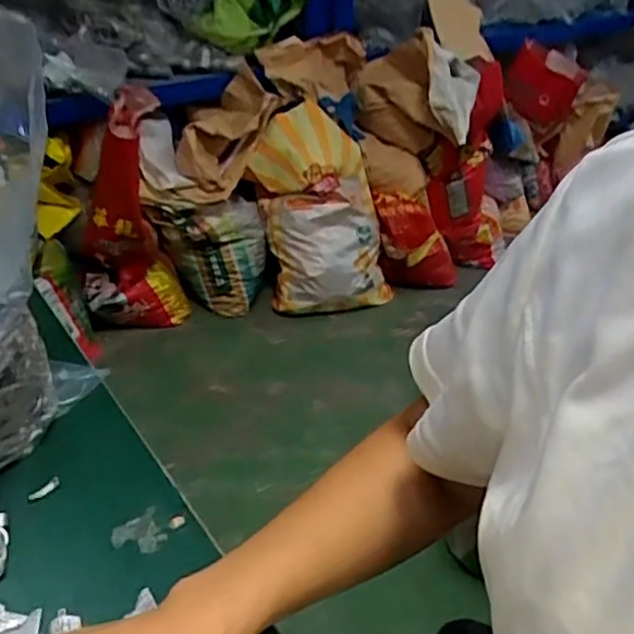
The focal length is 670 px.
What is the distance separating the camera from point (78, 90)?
1761 mm

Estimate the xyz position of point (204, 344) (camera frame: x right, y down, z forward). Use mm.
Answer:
(-309, 76, 1837)

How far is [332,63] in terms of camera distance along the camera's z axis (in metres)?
1.947

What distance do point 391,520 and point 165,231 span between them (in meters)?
1.528

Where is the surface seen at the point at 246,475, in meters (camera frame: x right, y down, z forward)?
(-0.148, 0.334, 1.412)

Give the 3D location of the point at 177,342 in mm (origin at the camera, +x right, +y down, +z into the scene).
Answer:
(-383, 70, 1831)

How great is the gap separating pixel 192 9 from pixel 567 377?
68.51 inches

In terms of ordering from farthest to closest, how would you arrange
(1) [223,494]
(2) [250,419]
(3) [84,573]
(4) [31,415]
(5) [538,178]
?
(5) [538,178] > (2) [250,419] > (1) [223,494] > (4) [31,415] > (3) [84,573]

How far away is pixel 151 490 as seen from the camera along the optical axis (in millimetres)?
462

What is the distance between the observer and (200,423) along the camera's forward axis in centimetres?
155.5

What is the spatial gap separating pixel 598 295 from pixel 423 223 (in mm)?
1739

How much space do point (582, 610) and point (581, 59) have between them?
2.508 m

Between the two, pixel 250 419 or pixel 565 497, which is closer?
pixel 565 497

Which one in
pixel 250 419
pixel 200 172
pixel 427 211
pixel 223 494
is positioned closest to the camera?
pixel 223 494

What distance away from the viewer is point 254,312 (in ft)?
6.359

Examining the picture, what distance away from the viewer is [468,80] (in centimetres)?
181.3

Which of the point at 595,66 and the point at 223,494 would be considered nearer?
the point at 223,494

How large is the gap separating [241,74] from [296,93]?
16.8 cm

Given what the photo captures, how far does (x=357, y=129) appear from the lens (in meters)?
1.900

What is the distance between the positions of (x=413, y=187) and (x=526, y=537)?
1.794 meters

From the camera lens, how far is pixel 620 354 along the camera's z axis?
0.235 meters

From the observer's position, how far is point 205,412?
1.600 metres

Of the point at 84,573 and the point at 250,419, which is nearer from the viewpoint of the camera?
the point at 84,573
